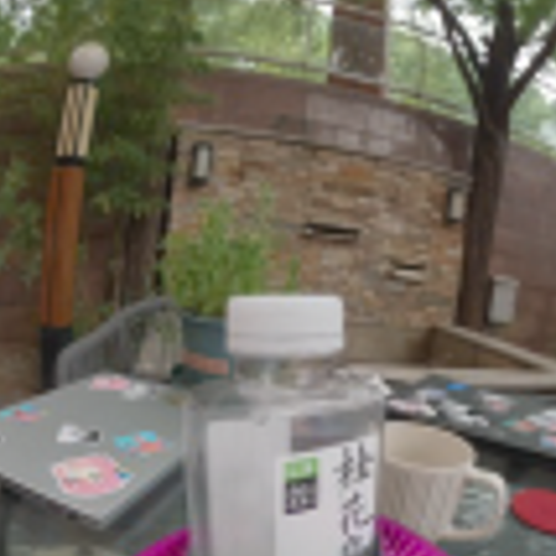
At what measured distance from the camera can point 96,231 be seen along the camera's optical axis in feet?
9.898

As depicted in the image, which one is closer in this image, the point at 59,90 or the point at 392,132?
the point at 59,90

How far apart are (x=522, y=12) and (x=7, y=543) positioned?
4814mm

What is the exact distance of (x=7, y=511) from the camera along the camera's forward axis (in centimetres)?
27.6

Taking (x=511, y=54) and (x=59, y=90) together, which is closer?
(x=59, y=90)

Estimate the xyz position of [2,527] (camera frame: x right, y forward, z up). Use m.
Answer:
(-0.211, 0.256, -0.178)

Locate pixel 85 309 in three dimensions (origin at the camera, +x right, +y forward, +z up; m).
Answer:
(-1.321, 2.928, -0.181)

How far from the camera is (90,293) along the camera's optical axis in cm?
305.1

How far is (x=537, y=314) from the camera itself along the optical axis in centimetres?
412.4

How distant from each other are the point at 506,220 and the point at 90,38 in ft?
12.413

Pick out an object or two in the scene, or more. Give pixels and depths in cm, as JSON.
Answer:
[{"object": "red coaster", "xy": [527, 517], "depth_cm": 33.9}]

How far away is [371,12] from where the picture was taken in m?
3.638

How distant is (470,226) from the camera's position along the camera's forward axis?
12.726ft

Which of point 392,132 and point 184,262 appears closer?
point 184,262

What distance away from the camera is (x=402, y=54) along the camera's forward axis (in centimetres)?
374.8

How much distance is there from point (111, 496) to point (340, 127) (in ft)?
12.156

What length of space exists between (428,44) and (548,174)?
1.778m

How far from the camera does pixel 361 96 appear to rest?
367.3 centimetres
